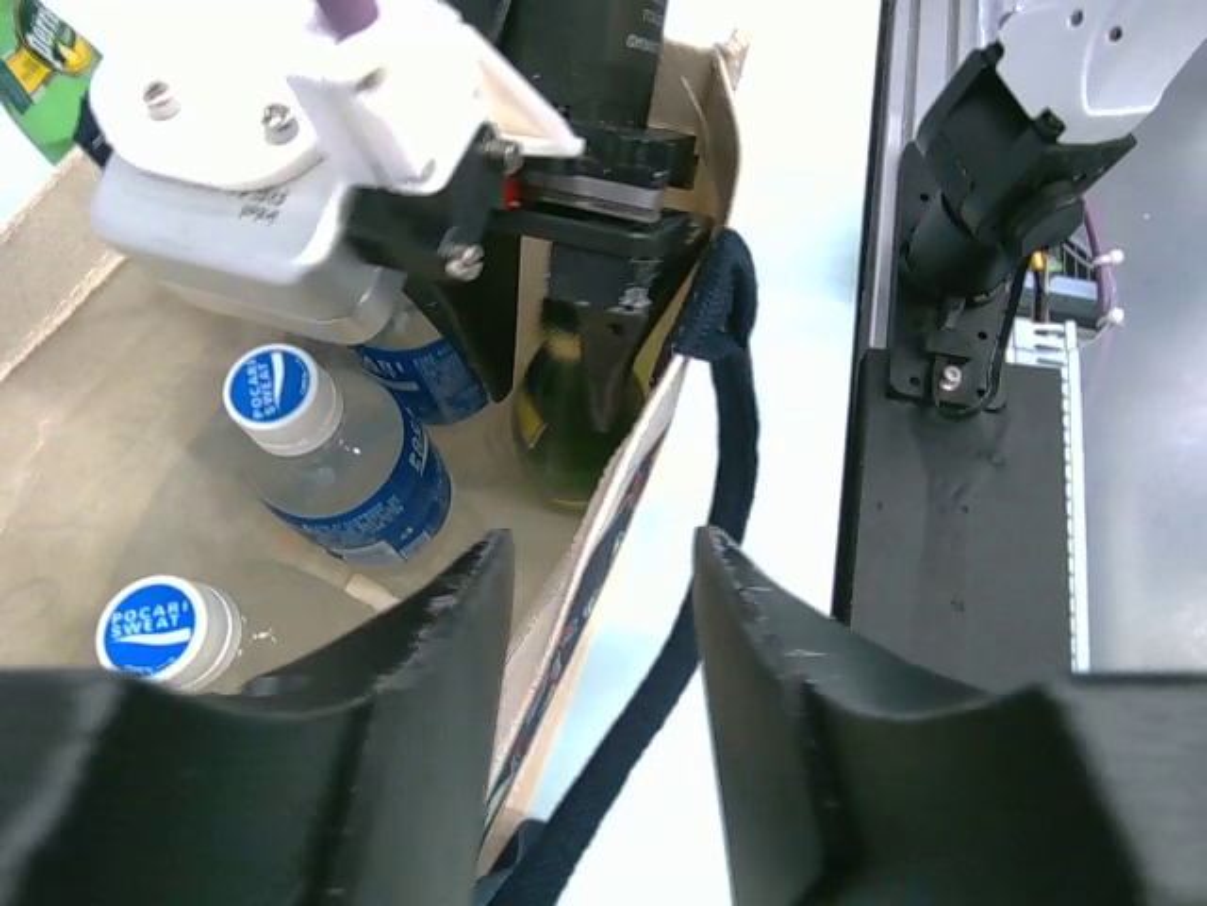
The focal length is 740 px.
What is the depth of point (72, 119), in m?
0.43
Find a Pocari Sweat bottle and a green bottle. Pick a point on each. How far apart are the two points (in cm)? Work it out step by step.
Pocari Sweat bottle: pixel (342, 463), depth ≈ 25.0 cm
Green bottle: pixel (48, 67), depth ≈ 40.3 cm
Gap across the image ≈ 30.8 cm
Depth gap = 40.3 - 25.0 = 15.3 cm
Distance = √(gap across the image² + depth gap²) = √(30.8² + 15.3²) = 34.4 cm
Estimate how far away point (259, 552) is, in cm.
32.1
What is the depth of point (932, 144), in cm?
38.4
